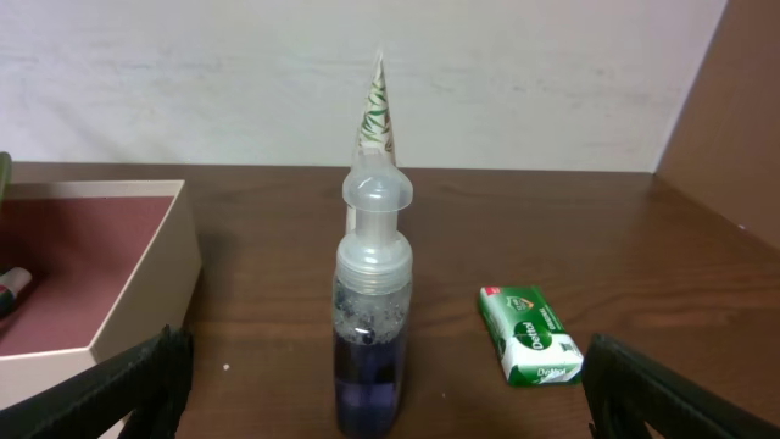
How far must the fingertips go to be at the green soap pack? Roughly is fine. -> roughly 23 cm
